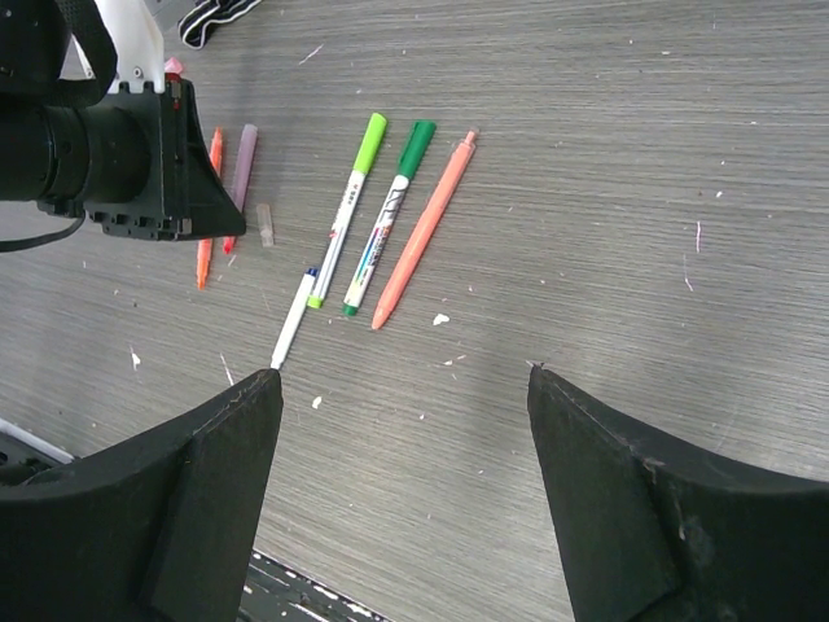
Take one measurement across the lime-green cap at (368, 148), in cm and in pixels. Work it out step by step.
Actual size ≈ 4.2 cm
Edge pixels: (361, 171), (381, 114)
Size in pixels = √((381 − 361)² + (171 − 114)²) = 60 px
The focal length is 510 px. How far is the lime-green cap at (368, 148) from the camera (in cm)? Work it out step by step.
Distance = focal length × actual size ÷ size in pixels = 510 × 4.2 ÷ 60 = 35.7 cm
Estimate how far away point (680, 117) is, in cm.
28.4
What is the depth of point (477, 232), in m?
0.324
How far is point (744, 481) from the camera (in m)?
0.066
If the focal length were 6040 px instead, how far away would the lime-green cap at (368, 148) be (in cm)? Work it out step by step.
Distance = focal length × actual size ÷ size in pixels = 6040 × 4.2 ÷ 60 = 422.8 cm
